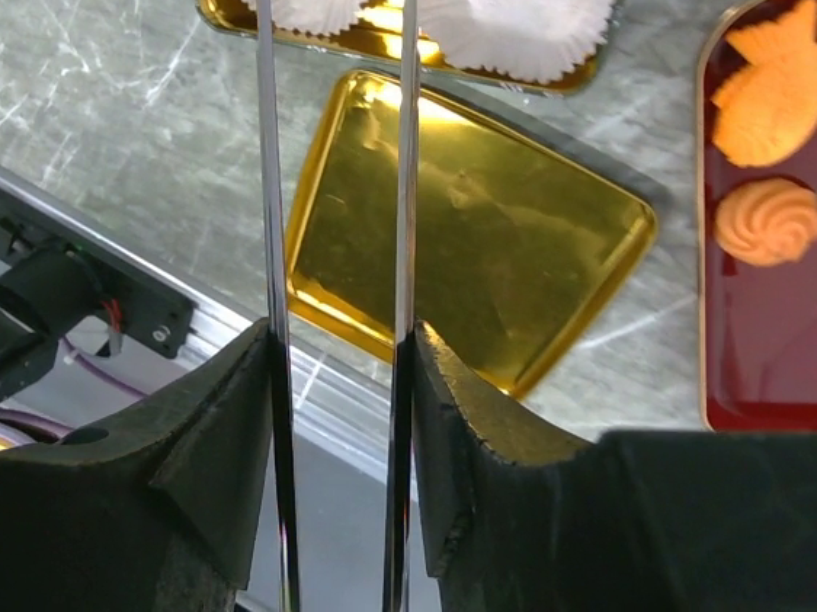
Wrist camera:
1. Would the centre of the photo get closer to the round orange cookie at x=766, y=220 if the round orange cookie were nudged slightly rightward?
no
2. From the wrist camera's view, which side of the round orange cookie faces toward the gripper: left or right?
left
